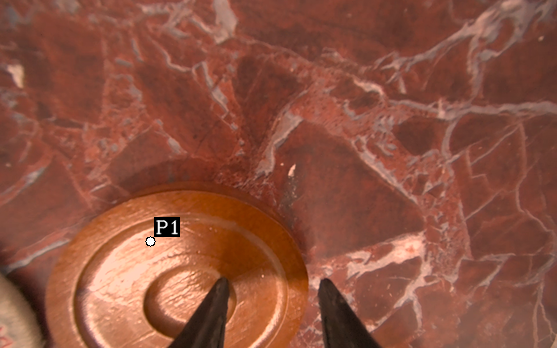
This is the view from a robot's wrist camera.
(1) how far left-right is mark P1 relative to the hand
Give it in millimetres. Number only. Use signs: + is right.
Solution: -47
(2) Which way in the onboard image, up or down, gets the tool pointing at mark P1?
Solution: up
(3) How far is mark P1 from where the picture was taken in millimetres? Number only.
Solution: 79
